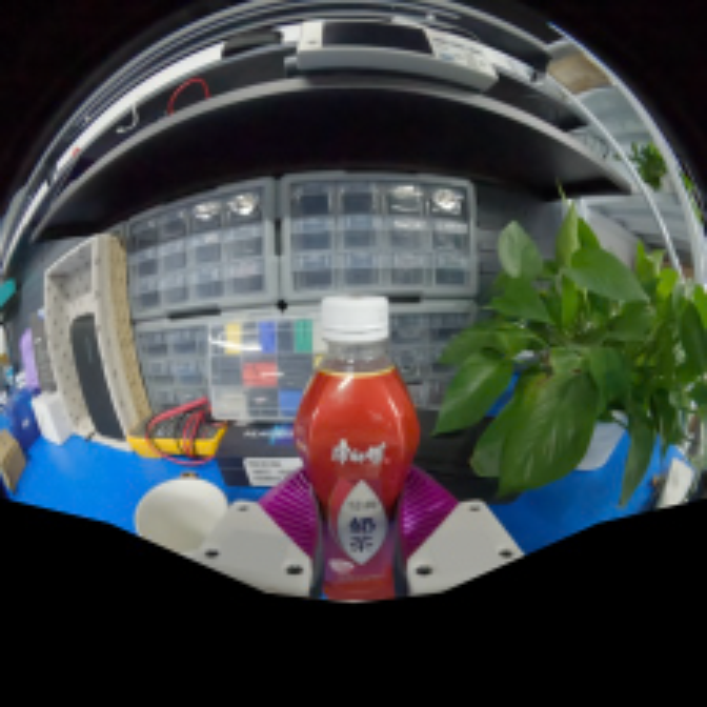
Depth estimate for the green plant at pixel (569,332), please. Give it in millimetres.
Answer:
213
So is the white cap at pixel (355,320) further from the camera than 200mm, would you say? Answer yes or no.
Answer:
no
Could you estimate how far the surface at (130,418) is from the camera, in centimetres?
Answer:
32.3
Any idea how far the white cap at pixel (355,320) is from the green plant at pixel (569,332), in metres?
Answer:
0.241
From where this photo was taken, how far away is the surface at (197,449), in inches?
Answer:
12.4
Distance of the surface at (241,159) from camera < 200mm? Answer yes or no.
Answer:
no
